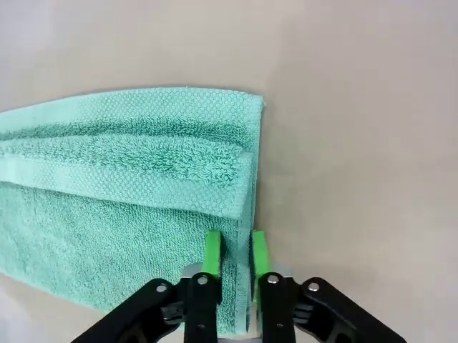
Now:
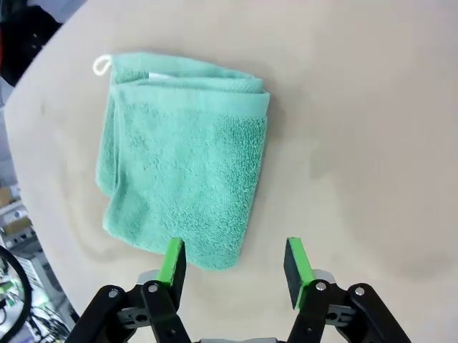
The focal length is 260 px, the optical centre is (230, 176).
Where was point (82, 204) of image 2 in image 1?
out of view
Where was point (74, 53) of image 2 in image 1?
out of view
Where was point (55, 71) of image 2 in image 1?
out of view
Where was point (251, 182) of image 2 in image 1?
moved
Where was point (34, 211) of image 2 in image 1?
out of view
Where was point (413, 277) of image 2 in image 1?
out of view
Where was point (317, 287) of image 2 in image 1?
on the gripper
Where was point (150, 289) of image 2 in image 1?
on the gripper
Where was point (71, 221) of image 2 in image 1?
out of view
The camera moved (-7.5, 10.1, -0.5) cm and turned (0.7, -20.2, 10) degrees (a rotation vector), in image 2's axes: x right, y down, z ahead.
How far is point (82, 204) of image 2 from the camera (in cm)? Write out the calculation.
Match in image 1: out of view, so can't triangulate
Depth by eye ≈ 37.9 cm
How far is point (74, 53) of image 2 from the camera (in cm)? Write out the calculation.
Match in image 1: out of view, so can't triangulate
Depth by eye ≈ 28.9 cm
